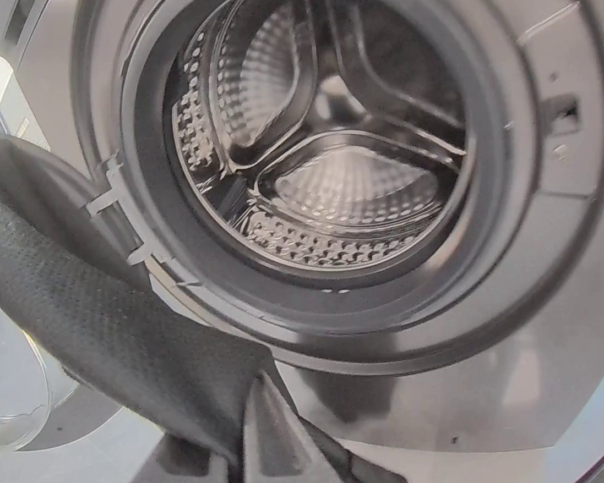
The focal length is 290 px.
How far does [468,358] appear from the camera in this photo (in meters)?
0.243

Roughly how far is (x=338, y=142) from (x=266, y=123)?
13.5 centimetres

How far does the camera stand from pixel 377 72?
388mm

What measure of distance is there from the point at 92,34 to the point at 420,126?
17.43 inches

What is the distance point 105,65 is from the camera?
18.8cm

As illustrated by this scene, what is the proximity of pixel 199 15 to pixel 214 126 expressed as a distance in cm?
35.9

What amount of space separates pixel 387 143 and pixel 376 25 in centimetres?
18.0

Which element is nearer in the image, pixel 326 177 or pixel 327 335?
pixel 327 335

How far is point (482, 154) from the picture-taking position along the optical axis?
15.6 cm

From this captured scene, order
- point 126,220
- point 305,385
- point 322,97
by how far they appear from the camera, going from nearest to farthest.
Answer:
point 126,220 → point 305,385 → point 322,97

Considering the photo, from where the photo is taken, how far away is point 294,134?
481mm

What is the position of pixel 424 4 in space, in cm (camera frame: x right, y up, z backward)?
(7.0, 11.6, -11.7)

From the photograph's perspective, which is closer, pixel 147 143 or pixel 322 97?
pixel 147 143

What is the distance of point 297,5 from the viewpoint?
360 mm

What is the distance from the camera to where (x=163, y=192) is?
11.20 inches

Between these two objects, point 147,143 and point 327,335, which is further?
point 327,335

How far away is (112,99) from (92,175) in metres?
0.110

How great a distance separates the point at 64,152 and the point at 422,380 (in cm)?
49.1

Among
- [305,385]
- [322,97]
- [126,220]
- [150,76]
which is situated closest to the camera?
[150,76]

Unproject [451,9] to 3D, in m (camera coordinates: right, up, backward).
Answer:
(0.085, 0.114, -0.116)

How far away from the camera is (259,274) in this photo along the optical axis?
34.8 cm

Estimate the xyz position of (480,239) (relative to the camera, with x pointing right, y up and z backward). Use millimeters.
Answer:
(120, 0, -185)

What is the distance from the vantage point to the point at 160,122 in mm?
257
